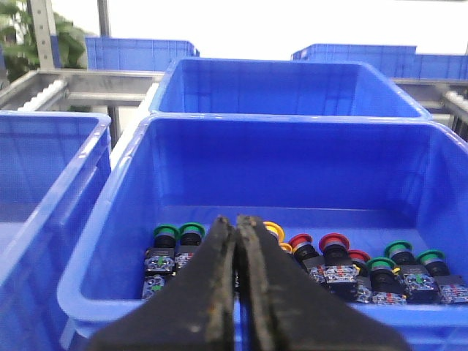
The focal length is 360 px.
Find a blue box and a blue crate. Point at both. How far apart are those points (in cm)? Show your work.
Blue box: pixel (197, 87), depth ≈ 81.9 cm
Blue crate: pixel (107, 53), depth ≈ 149.3 cm
Offset across the image ≈ 51.9 cm
Depth offset = 149.3 − 81.9 = 67.4 cm
Distance = √(offset across the image² + depth offset²) = √(51.9² + 67.4²) = 85.1 cm
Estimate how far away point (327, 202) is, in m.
0.586
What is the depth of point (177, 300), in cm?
7.2
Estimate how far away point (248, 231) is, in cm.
11.0
